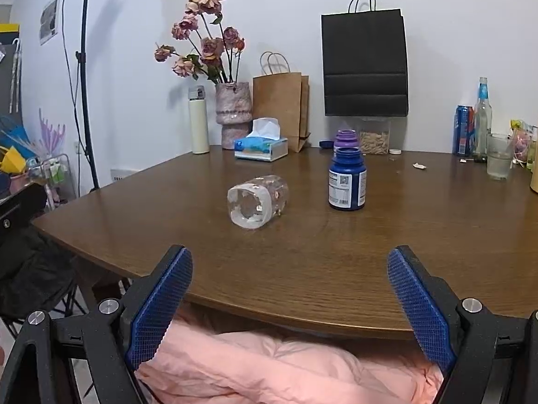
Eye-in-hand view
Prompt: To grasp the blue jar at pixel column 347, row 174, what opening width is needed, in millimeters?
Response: 62 mm.

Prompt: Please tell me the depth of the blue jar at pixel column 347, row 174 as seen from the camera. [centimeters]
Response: 45.0 cm.

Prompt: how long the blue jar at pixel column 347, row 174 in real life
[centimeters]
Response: 10.4 cm.

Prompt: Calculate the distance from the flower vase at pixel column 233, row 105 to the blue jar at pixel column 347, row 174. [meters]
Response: 0.621 m.

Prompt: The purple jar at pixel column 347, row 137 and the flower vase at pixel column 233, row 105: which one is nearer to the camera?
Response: The purple jar.

